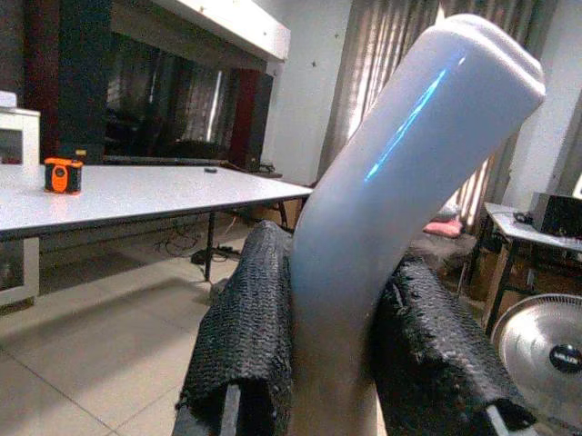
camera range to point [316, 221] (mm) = 73
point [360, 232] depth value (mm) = 68
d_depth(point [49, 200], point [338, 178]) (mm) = 753
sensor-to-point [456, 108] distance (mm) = 66
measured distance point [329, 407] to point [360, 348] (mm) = 16
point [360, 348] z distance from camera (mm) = 75
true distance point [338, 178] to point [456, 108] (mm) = 25
